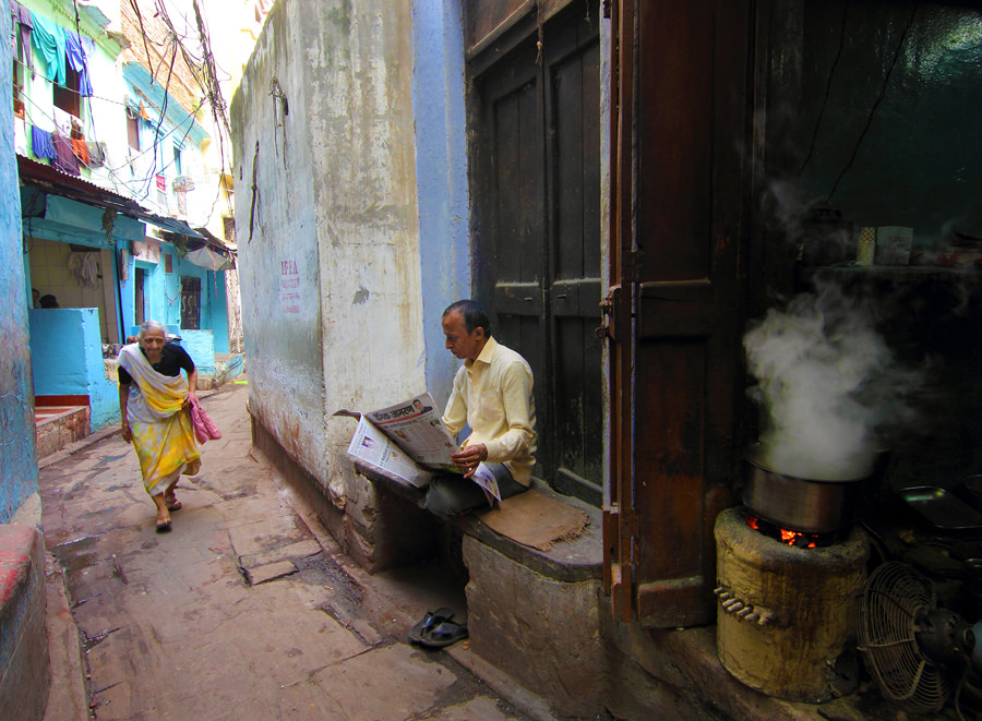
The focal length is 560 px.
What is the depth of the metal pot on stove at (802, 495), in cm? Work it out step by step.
Edges: (742, 480), (854, 513)
Actual size ≈ 34.9 cm
Size in pixels = sqrt((854 - 742)^2 + (513 - 480)^2) = 117 px
Depth = focal length * actual size / size in pixels = 560 * 34.9 / 117 = 167.0 cm
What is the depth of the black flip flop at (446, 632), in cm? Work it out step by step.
Edges: (421, 644), (466, 624)
Actual size ≈ 26.8 cm
Size in pixels = sqrt((466 - 421)^2 + (644 - 624)^2) = 49 px
Depth = focal length * actual size / size in pixels = 560 * 26.8 / 49 = 306.3 cm
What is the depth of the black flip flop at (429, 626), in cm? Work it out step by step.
Edges: (409, 632), (451, 619)
Actual size ≈ 25.3 cm
Size in pixels = sqrt((451 - 409)^2 + (632 - 619)^2) = 44 px
Depth = focal length * actual size / size in pixels = 560 * 25.3 / 44 = 322.0 cm
